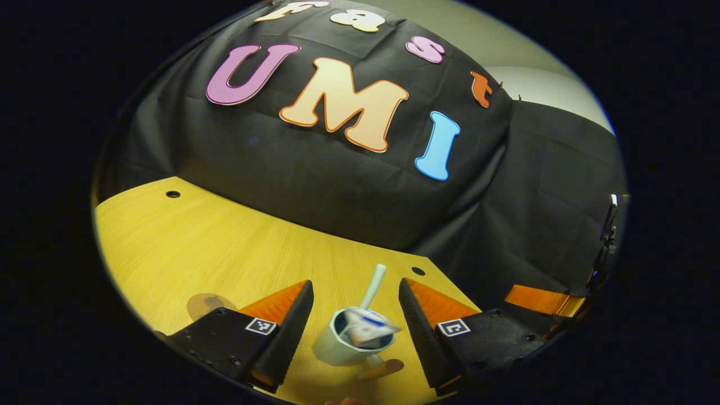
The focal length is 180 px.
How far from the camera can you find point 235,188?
0.475 m

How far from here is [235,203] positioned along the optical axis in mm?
489

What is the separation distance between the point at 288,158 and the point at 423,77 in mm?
571

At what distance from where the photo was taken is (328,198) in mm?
550

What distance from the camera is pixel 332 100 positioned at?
17.38 inches

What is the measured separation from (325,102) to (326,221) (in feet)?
1.390

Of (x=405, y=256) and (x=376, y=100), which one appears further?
(x=405, y=256)

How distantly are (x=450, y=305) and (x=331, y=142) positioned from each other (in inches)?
20.21

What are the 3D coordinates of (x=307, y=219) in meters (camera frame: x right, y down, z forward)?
(-0.167, 0.043, 0.562)

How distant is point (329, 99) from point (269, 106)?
7.30 inches

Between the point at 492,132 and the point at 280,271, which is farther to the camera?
the point at 492,132

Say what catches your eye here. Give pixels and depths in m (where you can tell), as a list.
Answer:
- pale cup (343, 346)
- coaster (205, 305)
- yellow wooden desktop (225, 253): 0.274 m
- crumpled toothpaste tube (368, 331)
- pale toothbrush handle (374, 286)

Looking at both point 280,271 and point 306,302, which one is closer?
point 306,302

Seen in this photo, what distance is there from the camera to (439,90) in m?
0.474

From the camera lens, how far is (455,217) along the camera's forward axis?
2.140 feet

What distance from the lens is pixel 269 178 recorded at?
49.0cm

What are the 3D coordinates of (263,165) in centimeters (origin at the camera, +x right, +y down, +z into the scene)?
(-28.9, -14.4, 47.2)

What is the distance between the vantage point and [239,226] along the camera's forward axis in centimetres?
38.5
